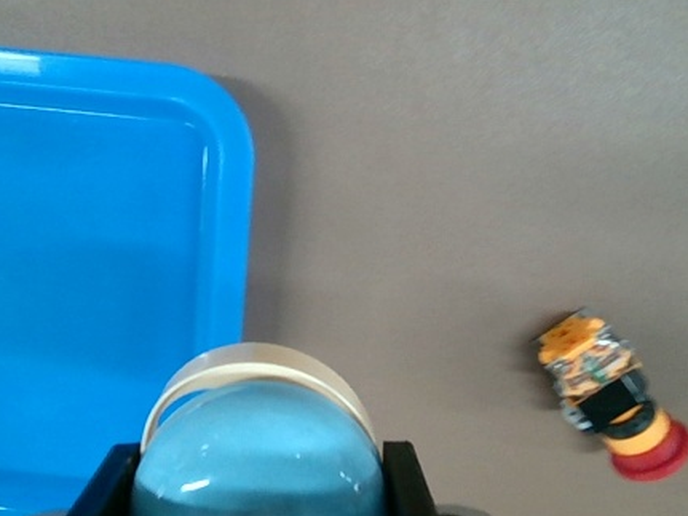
- Depth reading at the bell?
- 120 mm
- What distance separates the red-orange button from the camera?
- 274 mm
- how wide the red-orange button is?
- 38 mm
- What would the red-orange button measure tip to tip?
- 83 mm
